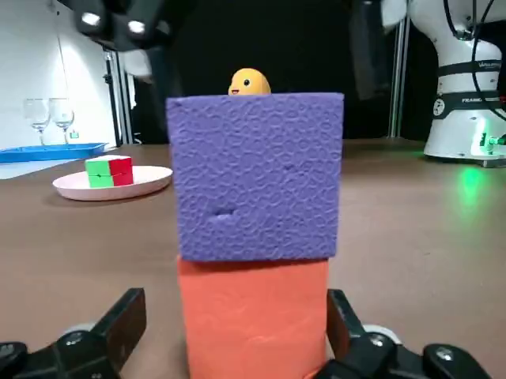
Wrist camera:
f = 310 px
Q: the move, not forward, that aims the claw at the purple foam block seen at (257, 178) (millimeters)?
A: right: 10 millimeters, up: 62 millimeters
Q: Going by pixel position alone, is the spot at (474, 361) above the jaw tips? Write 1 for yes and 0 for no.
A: 0
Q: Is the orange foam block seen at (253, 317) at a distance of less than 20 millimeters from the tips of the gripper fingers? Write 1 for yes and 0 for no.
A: 0
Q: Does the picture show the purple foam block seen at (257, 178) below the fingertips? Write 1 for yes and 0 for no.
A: 0
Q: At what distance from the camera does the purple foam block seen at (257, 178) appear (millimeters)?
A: about 109 millimeters
